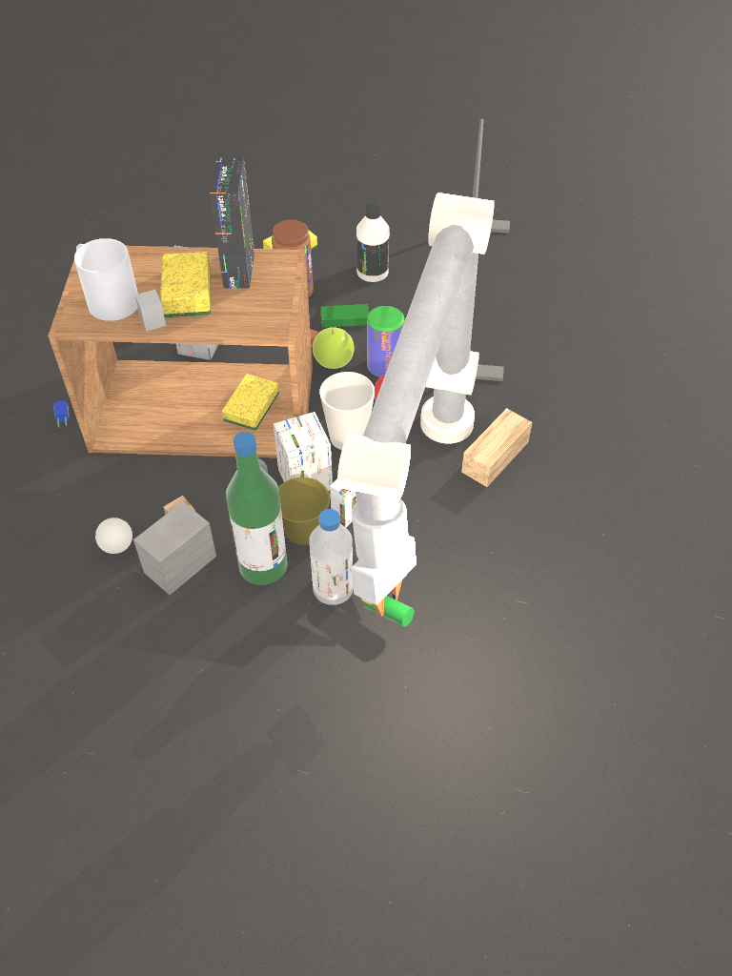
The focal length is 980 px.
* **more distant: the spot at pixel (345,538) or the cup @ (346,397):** the cup @ (346,397)
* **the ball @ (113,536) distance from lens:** 1.53 metres
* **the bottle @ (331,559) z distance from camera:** 1.41 metres
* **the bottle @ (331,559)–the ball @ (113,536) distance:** 0.36 metres
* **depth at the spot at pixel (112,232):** 2.07 metres
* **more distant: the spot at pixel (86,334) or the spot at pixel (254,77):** the spot at pixel (254,77)
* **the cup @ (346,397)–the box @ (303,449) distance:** 0.19 metres
